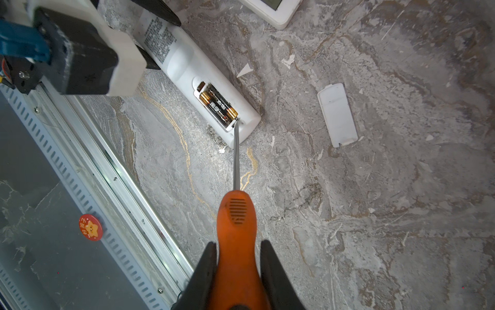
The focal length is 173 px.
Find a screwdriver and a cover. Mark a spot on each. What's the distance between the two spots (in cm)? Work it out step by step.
Screwdriver: pixel (235, 214), depth ≈ 8.9 cm
Cover: pixel (338, 115), depth ≈ 18.3 cm
Difference in the image plane ≈ 12.7 cm
Depth difference = 18.3 - 8.9 = 9.4 cm
Distance = √(difference in the image plane² + depth difference²) = √(12.7² + 9.4²) = 15.8 cm
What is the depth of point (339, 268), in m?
0.213
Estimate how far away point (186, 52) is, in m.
0.193
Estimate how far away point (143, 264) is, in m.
0.293
